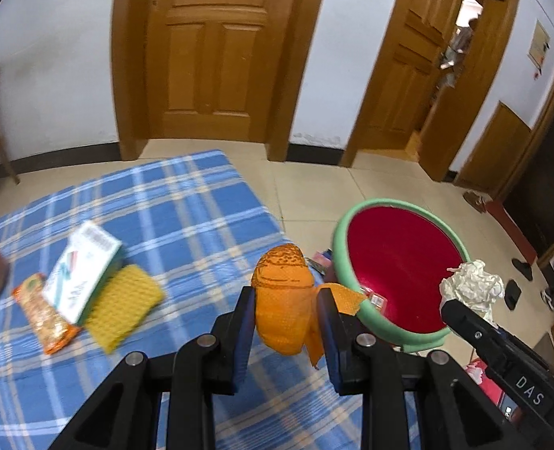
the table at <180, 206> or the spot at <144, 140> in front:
the table at <180, 206>
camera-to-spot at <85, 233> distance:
17.7 centimeters
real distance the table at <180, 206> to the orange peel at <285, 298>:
22.7 centimeters
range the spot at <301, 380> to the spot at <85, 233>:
23.1 centimeters
